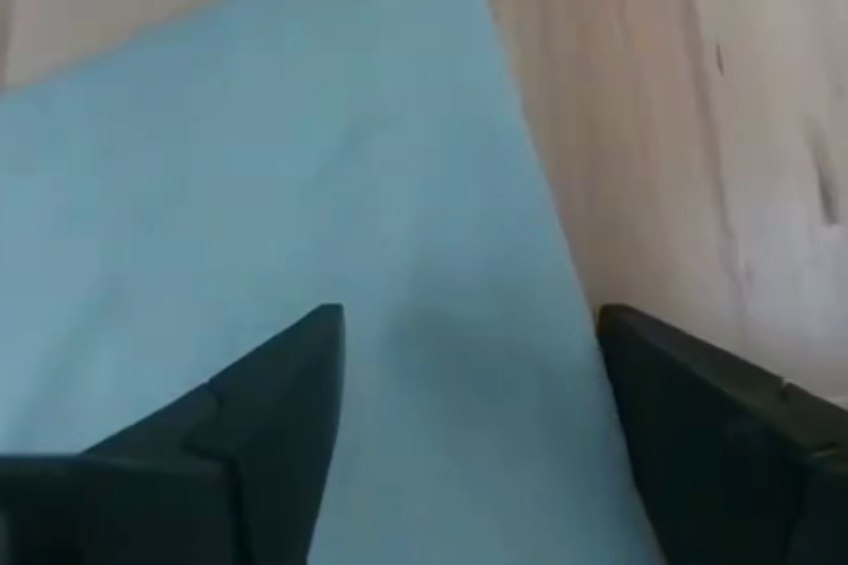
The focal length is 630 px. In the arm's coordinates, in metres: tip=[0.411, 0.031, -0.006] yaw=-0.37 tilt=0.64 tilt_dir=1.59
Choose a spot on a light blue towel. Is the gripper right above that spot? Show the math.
Light blue towel: pixel (63, 247)
Going straight down, the gripper lands at: (477, 327)
Error right in the image ≈ -0.094 m
Error up in the image ≈ 0.018 m
Image right, in the arm's axes = (cos(yaw), sin(yaw)) = (cos(-0.37), sin(-0.37)) = (0.932, -0.362)
Image up, in the arm's axes = (-sin(yaw), cos(yaw)) = (0.362, 0.932)
Move = error right · image right + error up · image up = -0.094 · (0.932, -0.362) + 0.018 · (0.362, 0.932) = (-0.081, 0.051) m
Target = tip + move = (0.411, 0.031) + (-0.081, 0.051) = (0.330, 0.082) m
Length of the move = √((-0.081)² + 0.051²) = 0.096 m
Lined up (within 0.02 m)? 0.096 ≥ 0.02, so no
